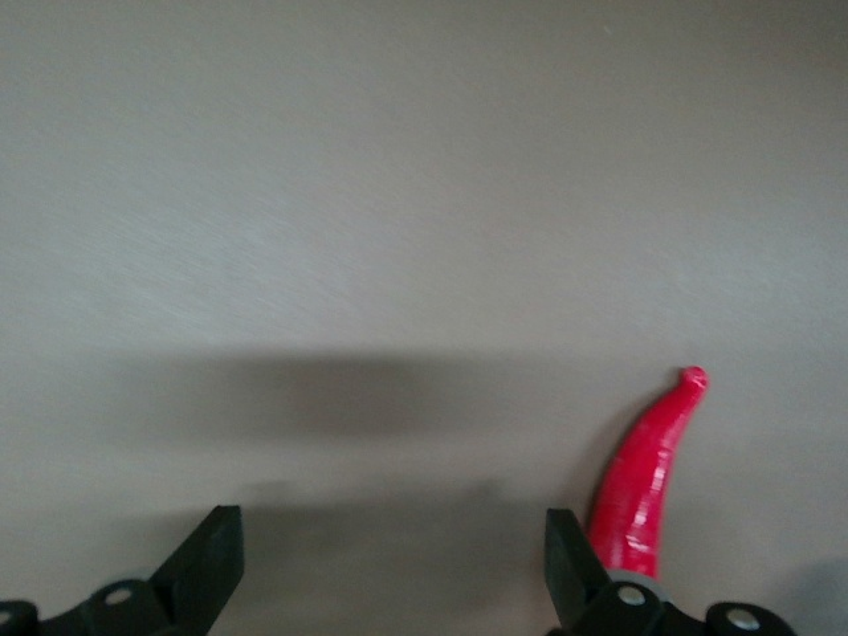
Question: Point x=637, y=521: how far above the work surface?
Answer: 18 millimetres

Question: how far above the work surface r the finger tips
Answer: 28 millimetres

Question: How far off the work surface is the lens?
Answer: 190 millimetres

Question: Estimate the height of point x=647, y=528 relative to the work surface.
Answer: 19 millimetres

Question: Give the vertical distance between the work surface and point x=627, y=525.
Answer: 17 millimetres

